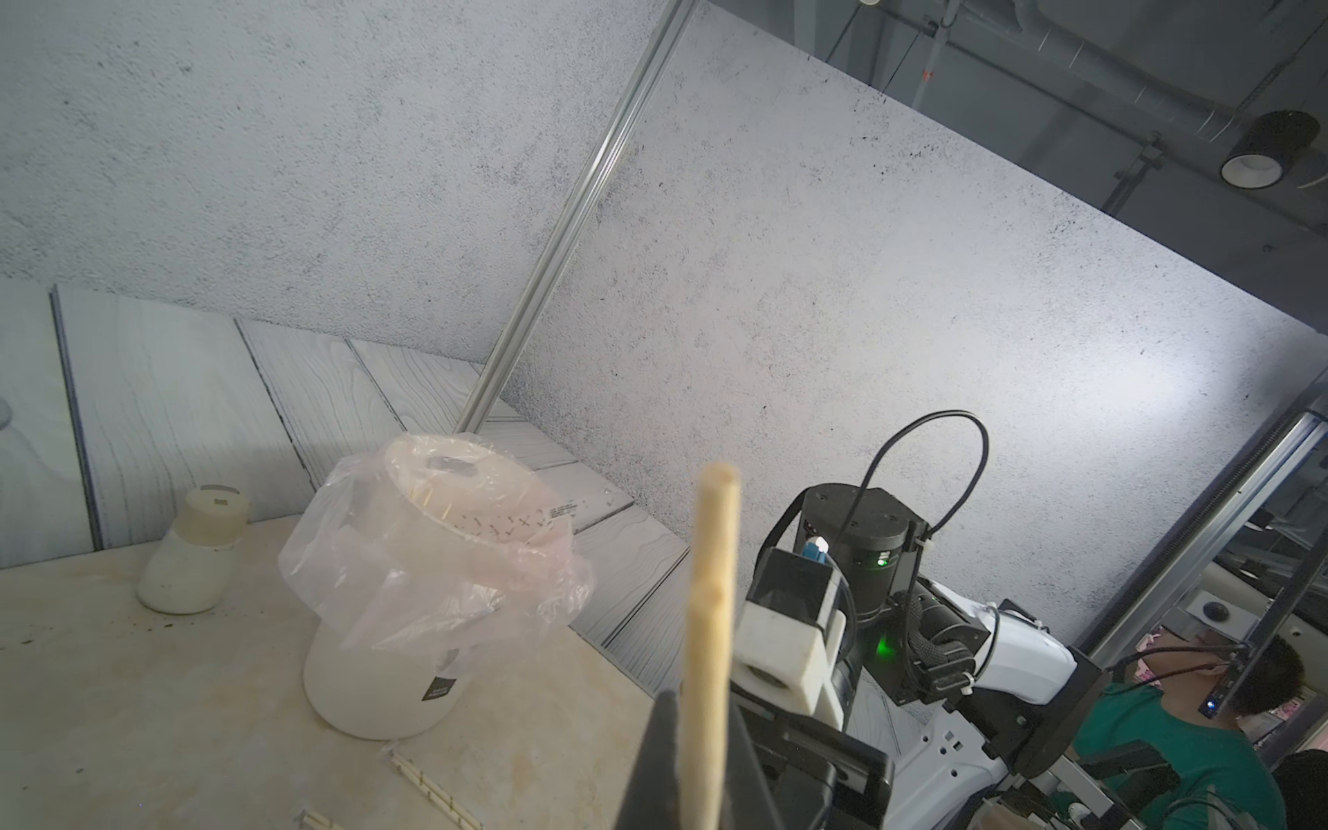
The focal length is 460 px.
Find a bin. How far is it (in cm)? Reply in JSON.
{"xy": [360, 683], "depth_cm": 42.8}
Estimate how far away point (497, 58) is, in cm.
55.6
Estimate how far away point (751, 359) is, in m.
0.760
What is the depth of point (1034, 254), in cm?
65.2
